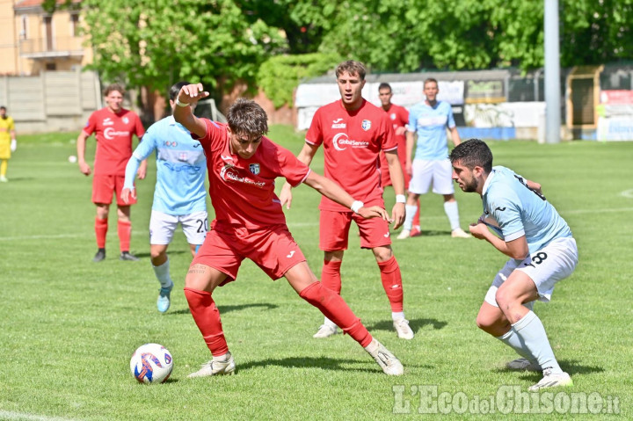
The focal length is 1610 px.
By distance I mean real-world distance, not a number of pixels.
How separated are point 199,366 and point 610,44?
6914 centimetres

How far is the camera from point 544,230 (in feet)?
37.2

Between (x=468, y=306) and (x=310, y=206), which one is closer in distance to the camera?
(x=468, y=306)

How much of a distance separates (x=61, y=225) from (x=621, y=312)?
17002mm

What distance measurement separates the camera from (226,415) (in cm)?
1030

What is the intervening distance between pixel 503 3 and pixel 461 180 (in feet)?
213

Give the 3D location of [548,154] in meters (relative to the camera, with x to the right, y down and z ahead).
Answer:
(8.84, -2.15, 61.35)

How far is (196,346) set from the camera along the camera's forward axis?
45.7 feet

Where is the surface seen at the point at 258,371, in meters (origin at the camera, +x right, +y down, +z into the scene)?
(-0.45, 1.23, 12.34)

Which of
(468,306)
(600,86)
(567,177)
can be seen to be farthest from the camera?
(600,86)

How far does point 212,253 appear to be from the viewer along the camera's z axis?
40.0ft

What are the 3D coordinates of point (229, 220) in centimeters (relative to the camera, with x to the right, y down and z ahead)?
(-66, 7, 1218)

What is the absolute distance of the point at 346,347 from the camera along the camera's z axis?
1387 centimetres

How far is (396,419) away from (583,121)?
67068 millimetres

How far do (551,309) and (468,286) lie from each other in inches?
102

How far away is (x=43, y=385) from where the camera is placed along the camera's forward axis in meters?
11.6

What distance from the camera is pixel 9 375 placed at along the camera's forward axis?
12.1 m

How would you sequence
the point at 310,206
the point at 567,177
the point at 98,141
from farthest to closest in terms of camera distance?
the point at 567,177 → the point at 310,206 → the point at 98,141

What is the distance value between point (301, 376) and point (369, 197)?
11.1ft

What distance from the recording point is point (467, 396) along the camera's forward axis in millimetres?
10812

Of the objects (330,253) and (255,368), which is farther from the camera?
(330,253)

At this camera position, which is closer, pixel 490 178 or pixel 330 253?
pixel 490 178

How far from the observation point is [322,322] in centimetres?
1571
